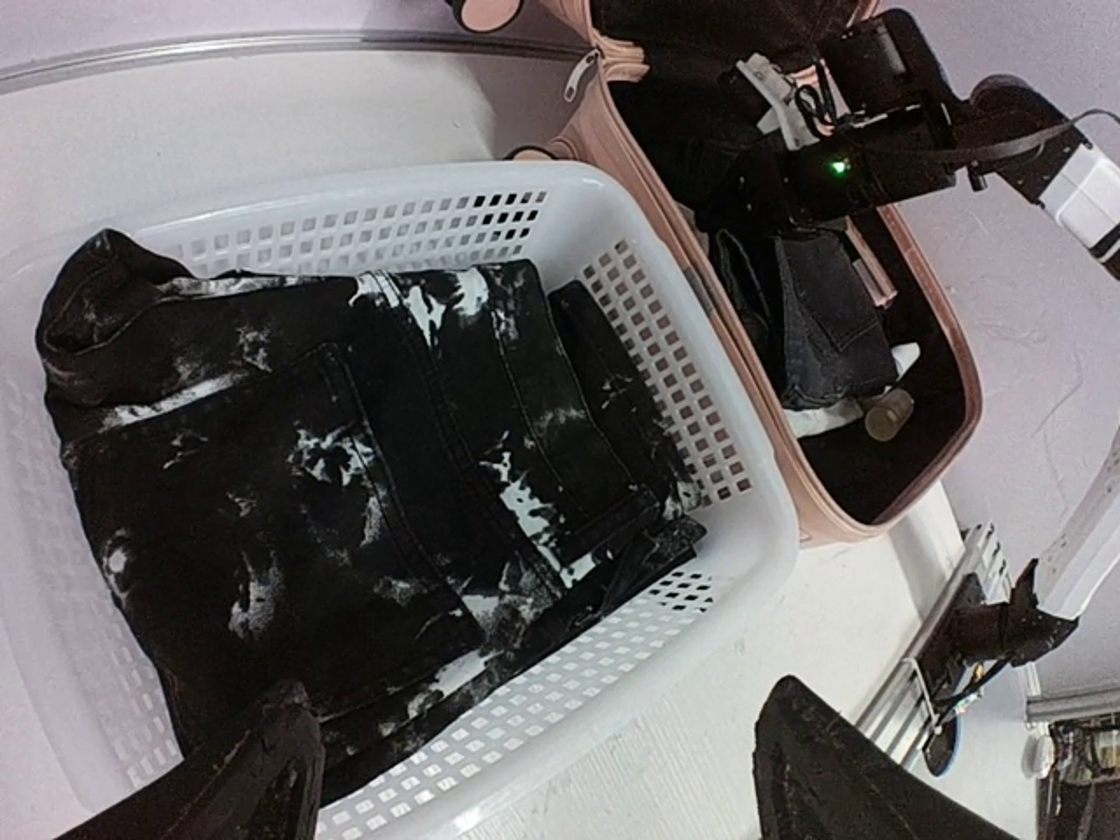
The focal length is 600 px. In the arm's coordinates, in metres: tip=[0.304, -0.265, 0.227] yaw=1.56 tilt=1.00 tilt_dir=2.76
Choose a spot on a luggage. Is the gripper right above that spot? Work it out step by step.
Luggage: at (853, 482)
Going straight down, the gripper lands at: (355, 690)
Error right in the picture ≈ 0.373 m
Error up in the picture ≈ 0.149 m
Picture right, in the arm's axes = (cos(yaw), sin(yaw)) = (cos(1.56), sin(1.56)) = (0.011, 1.000)
Picture up, in the arm's axes = (-sin(yaw), cos(yaw)) = (-1.000, 0.011)
Move = error right × picture right + error up × picture up = 0.373 × (0.011, 1.000) + 0.149 × (-1.000, 0.011) = (-0.145, 0.375) m
Target = tip + move = (0.304, -0.265) + (-0.145, 0.375) = (0.159, 0.110) m
Length of the move = √((-0.145)² + 0.375²) = 0.402 m
Lined up (within 0.02 m)? 0.402 ≥ 0.02, so no
